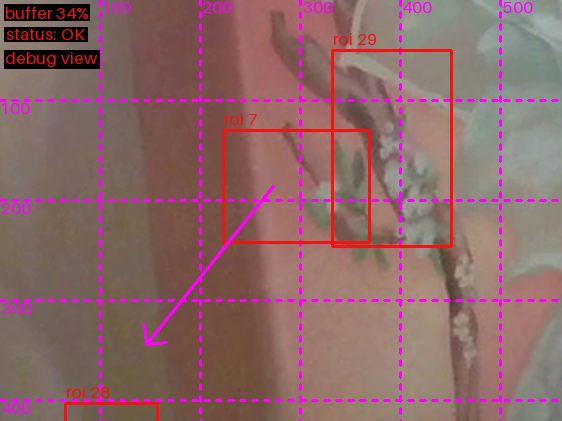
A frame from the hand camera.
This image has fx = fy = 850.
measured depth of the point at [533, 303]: 0.10 metres.
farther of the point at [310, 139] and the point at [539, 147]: The point at [539, 147].
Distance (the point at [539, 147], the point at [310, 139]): 0.03 metres.
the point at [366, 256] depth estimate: 0.08 metres.
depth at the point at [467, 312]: 0.09 metres.
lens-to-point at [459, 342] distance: 0.09 metres.
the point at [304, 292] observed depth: 0.08 metres.
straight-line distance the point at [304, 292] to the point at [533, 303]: 0.03 metres.
